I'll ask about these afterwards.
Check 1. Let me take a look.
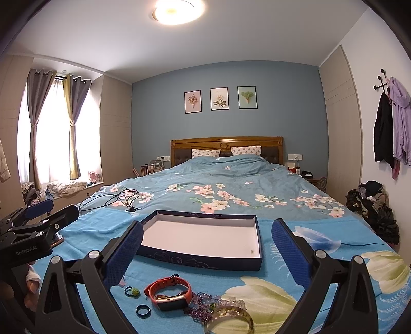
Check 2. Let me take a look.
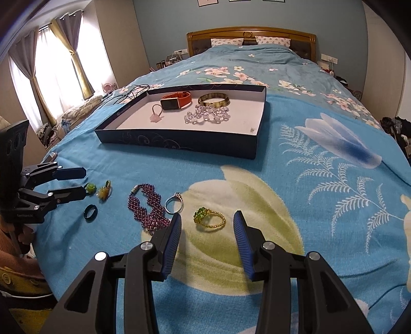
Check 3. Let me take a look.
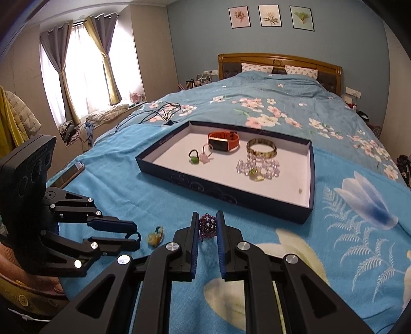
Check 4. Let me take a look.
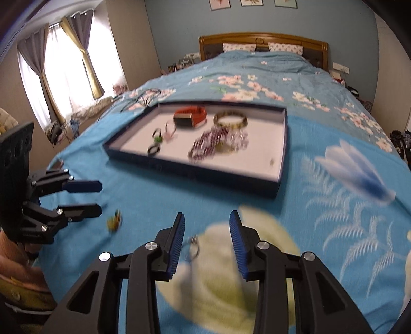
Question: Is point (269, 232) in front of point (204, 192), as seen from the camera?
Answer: Yes.

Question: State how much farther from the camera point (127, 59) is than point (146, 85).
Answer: About 0.64 m.

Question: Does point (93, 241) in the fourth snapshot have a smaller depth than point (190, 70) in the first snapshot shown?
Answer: Yes.

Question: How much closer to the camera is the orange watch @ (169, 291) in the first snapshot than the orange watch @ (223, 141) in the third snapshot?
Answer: 0.10 m.

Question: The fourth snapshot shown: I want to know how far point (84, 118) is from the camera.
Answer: About 1.54 m.

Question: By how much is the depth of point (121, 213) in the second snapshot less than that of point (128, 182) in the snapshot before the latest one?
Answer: 0.12 m.

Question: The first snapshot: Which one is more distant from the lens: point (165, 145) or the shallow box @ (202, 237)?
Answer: Point (165, 145).

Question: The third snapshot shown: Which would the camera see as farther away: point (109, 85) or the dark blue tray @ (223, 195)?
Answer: Point (109, 85).

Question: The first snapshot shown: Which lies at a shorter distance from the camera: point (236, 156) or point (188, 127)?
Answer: Point (236, 156).

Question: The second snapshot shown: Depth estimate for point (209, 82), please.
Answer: About 0.53 m.

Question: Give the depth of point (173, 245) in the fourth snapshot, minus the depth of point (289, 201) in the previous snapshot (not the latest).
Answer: -0.12 m.

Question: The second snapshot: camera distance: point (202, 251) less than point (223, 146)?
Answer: Yes.

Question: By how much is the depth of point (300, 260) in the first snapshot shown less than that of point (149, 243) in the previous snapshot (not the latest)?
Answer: 0.11 m.

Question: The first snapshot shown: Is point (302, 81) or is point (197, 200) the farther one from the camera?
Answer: Point (302, 81).

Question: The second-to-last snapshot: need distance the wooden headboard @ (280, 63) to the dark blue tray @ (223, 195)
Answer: About 2.22 m.

